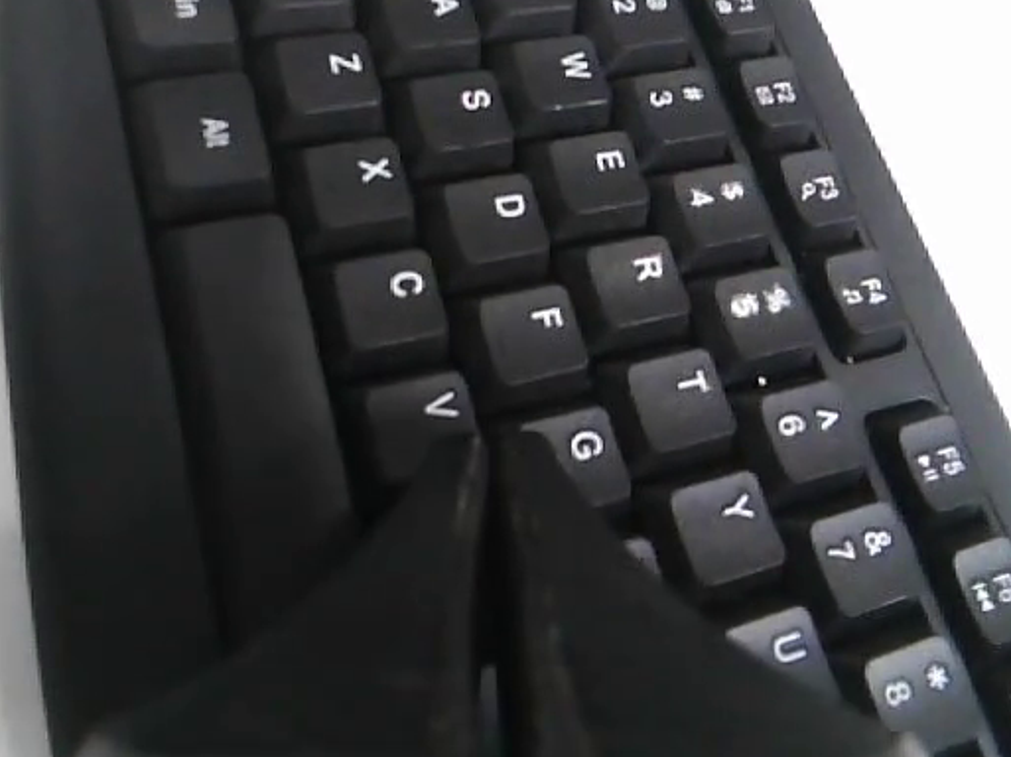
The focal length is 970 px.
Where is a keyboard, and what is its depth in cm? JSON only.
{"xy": [399, 152], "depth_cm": 14.9}
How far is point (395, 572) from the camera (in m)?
0.081
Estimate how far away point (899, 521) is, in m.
0.143
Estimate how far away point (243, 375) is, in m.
0.129
